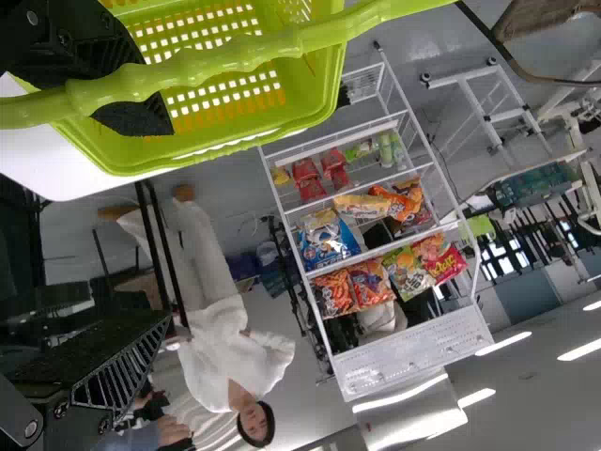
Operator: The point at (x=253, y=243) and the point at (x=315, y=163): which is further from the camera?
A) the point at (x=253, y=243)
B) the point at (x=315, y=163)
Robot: A
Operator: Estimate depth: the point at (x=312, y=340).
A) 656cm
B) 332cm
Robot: B
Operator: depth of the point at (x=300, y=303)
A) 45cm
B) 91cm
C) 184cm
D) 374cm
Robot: D
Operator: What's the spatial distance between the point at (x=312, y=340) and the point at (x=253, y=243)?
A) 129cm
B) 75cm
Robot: A
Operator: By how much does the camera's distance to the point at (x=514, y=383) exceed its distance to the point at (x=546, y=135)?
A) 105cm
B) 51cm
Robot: A
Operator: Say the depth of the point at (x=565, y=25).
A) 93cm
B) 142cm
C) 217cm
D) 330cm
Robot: C
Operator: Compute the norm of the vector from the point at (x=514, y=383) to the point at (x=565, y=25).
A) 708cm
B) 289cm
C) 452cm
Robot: C
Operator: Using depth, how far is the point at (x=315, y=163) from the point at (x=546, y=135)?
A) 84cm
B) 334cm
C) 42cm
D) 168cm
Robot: B
